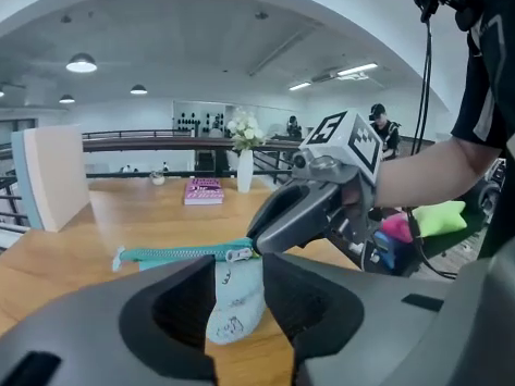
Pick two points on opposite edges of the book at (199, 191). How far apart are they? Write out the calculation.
Real size ≈ 16.5 cm
Edges: (185, 191), (223, 191)
Size in pixels = 223 - 185 = 38 px
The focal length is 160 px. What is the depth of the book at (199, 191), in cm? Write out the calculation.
Distance = focal length × real size / size in pixels = 160 × 16.5 / 38 = 69.5 cm
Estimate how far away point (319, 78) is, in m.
4.27
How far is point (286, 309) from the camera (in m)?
0.07
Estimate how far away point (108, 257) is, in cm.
32.8
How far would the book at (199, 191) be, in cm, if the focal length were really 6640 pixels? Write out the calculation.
Distance = focal length × real size / size in pixels = 6640 × 16.5 / 38 = 2883.2 cm
